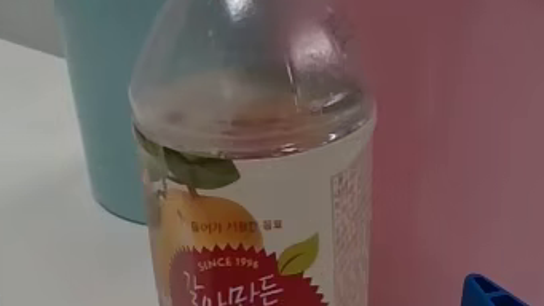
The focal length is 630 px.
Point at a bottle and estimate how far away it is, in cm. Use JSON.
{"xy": [252, 126], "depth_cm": 14.6}
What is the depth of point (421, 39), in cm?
21.4
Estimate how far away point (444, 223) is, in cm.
23.9
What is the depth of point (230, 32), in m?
0.15
